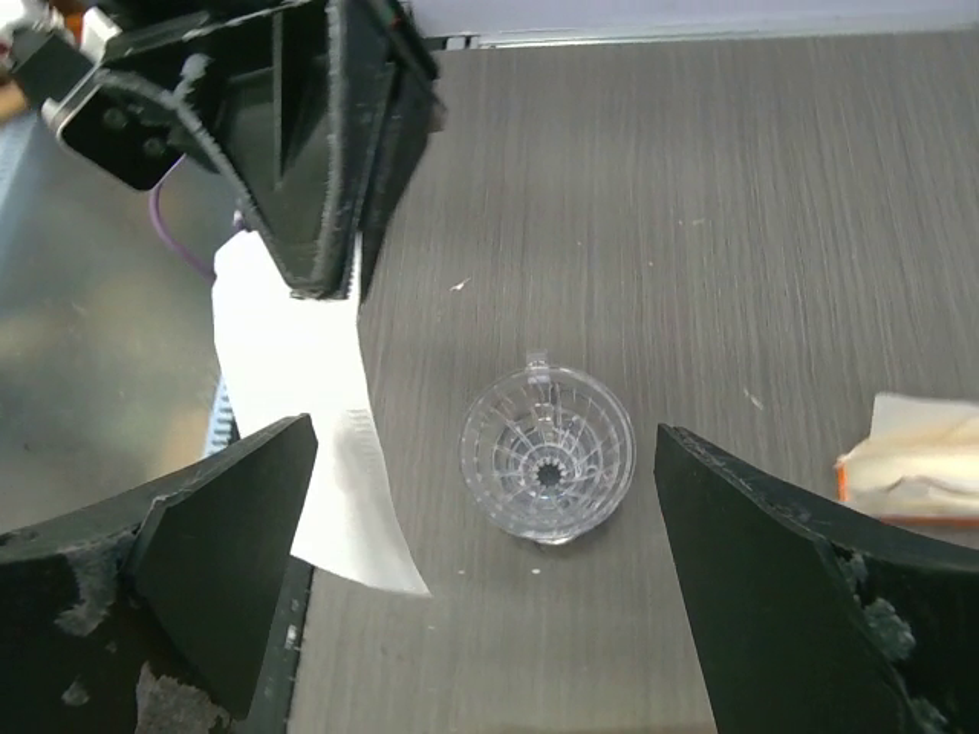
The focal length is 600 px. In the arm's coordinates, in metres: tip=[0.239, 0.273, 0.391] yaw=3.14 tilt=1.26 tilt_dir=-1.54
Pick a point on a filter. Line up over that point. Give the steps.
Filter: pixel (548, 442)
Going straight down, the gripper lands at: (524, 556)
Error right in the image ~ 0.021 m
Error up in the image ~ 0.067 m
Image right, in the arm's axes = (cos(yaw), sin(yaw)) = (cos(3.14), sin(3.14)) = (-1.000, 0.002)
Image up, in the arm's axes = (-sin(yaw), cos(yaw)) = (-0.002, -1.000)
Move = error right * image right + error up * image up = 0.021 * (-1.000, 0.002) + 0.067 * (-0.002, -1.000) = (-0.021, -0.067) m
Goal = tip + move = (0.239, 0.273) + (-0.021, -0.067) = (0.218, 0.206) m
Length of the move = sqrt((-0.021)**2 + (-0.067)**2) = 0.070 m
Lined up to begin with (within 0.02 m)? 0.070 >= 0.02, so no
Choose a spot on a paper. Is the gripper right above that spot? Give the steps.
Paper: pixel (915, 465)
Going straight down, the gripper lands at: (524, 556)
Error right in the image ~ 0.267 m
Error up in the image ~ 0.049 m
Image right, in the arm's axes = (cos(yaw), sin(yaw)) = (cos(3.14), sin(3.14)) = (-1.000, 0.002)
Image up, in the arm's axes = (-sin(yaw), cos(yaw)) = (-0.002, -1.000)
Move = error right * image right + error up * image up = 0.267 * (-1.000, 0.002) + 0.049 * (-0.002, -1.000) = (-0.267, -0.048) m
Goal = tip + move = (0.239, 0.273) + (-0.267, -0.048) = (-0.028, 0.225) m
Length of the move = sqrt((-0.267)**2 + (-0.048)**2) = 0.271 m
Lined up (within 0.02 m)? 0.271 >= 0.02, so no
